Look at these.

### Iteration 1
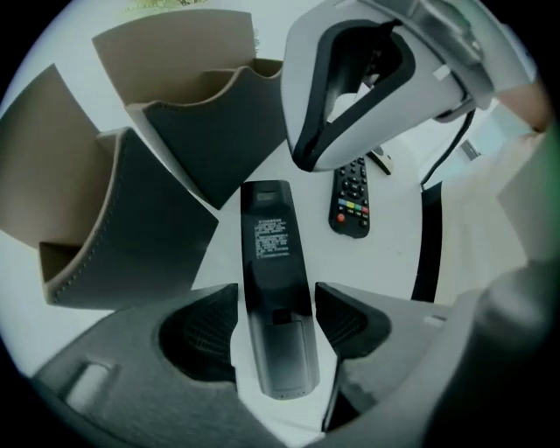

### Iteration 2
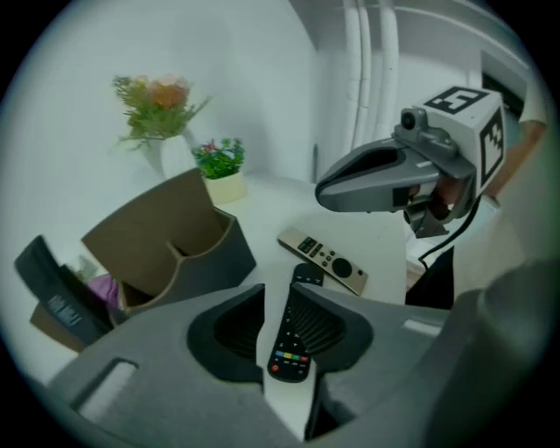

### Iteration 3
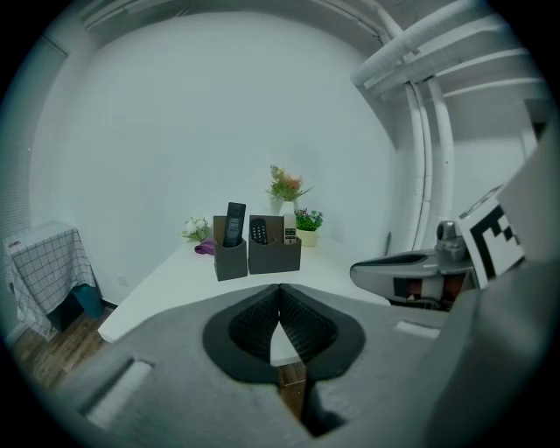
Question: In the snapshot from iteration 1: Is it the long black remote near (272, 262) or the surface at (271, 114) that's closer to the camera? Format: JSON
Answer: {"result": "long black remote near (272, 262)"}

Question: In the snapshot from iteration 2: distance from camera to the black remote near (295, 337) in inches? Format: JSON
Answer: {"result_in": 4.9}

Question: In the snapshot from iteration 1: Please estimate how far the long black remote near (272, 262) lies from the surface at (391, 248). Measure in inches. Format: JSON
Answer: {"result_in": 5.6}

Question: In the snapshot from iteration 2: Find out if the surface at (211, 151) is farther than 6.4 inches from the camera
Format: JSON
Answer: {"result": true}

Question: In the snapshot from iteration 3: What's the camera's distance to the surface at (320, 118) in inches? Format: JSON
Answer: {"result_in": 26.8}

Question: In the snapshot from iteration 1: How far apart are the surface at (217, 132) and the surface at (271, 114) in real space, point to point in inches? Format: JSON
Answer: {"result_in": 3.0}

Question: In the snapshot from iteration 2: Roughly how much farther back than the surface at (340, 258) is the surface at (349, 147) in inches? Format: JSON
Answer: {"result_in": 19.1}

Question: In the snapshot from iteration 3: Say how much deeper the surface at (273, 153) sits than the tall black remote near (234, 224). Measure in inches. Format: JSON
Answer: {"result_in": 12.1}

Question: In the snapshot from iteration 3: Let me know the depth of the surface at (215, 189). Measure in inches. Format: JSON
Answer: {"result_in": 24.3}

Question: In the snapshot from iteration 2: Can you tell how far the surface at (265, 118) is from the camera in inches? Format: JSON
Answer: {"result_in": 20.2}

